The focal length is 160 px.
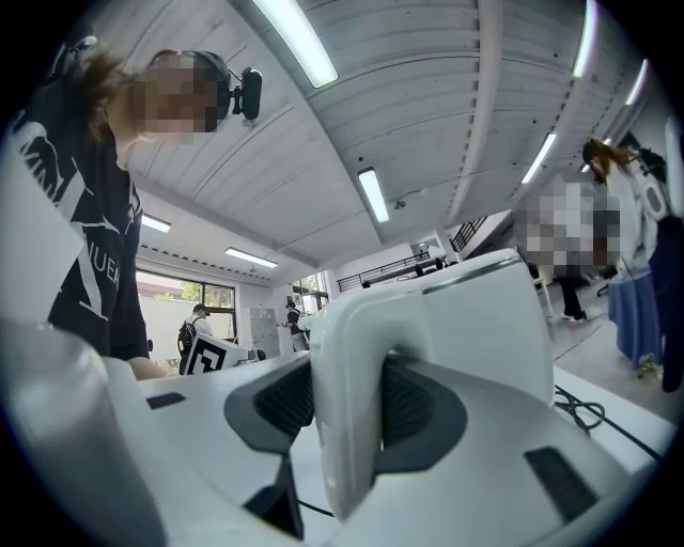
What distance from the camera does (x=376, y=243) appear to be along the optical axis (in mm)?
3879

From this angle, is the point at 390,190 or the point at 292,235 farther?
the point at 292,235

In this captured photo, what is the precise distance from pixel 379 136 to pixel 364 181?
57.0 centimetres

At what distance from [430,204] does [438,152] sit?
1276 millimetres

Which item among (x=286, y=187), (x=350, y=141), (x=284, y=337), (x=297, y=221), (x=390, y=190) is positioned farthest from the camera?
(x=284, y=337)

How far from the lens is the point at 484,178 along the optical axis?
218.0 cm

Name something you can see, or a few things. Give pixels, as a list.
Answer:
- handle (347, 374)

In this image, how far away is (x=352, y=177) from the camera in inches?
79.83

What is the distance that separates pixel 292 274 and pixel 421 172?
4077 millimetres

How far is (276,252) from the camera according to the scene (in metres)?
3.299

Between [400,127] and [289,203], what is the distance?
1.785m

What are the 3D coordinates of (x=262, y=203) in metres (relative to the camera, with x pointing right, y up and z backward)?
(-1.200, 1.013, -2.083)

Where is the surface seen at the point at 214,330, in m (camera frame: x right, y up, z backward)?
(-3.320, -1.455, -3.308)

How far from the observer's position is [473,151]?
1561 millimetres

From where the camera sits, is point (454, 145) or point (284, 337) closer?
point (454, 145)

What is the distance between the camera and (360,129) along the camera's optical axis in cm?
140.2

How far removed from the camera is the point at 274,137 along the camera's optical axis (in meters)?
1.274

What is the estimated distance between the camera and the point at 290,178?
1836mm
